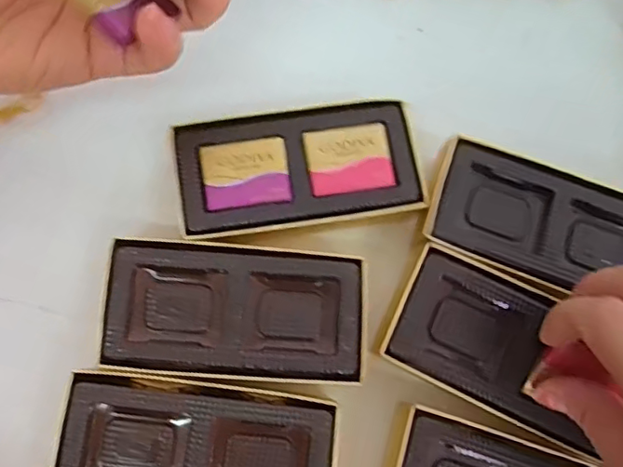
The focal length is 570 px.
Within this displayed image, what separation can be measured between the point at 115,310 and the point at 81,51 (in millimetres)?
109

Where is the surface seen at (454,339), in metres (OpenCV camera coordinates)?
(0.064, 0.047, 0.262)

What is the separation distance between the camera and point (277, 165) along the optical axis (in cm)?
26.6

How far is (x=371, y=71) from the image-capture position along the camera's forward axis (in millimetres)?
318

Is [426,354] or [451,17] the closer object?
[426,354]

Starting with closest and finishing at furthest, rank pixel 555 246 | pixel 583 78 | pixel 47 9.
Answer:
pixel 47 9
pixel 555 246
pixel 583 78

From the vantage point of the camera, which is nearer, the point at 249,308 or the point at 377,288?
the point at 249,308

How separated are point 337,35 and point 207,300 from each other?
0.555 ft

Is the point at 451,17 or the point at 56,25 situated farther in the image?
the point at 451,17

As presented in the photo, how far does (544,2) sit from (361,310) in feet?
0.71

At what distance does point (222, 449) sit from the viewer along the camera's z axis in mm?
241

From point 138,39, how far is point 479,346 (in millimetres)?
191

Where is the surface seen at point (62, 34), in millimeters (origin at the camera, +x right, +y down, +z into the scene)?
(-99, -79, 220)

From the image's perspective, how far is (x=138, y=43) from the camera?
0.20 meters

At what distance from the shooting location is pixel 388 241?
294 millimetres

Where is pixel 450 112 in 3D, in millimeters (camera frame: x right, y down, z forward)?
(75, -66, 310)

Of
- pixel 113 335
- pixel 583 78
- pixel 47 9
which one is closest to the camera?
pixel 47 9

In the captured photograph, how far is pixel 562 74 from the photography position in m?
0.32

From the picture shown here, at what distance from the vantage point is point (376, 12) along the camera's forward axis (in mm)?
323

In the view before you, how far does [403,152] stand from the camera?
274mm

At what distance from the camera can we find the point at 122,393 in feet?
0.79

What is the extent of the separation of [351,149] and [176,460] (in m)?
0.16
